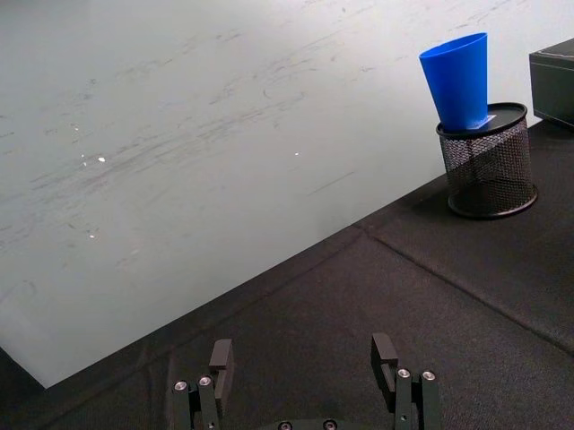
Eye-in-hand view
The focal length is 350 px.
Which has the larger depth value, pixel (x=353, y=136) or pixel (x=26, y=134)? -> Farther: pixel (x=353, y=136)
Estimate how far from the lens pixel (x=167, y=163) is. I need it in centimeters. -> 63.1 centimetres or so.
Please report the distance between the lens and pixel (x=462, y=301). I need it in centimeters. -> Roughly 29.4 centimetres from the viewpoint.
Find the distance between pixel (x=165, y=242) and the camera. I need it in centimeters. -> Looks like 67.5 centimetres.
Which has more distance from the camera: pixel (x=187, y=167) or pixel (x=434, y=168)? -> pixel (x=434, y=168)
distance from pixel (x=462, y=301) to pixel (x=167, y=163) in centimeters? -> Close to 52.0 centimetres.
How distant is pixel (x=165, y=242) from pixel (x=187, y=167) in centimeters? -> About 15.3 centimetres.
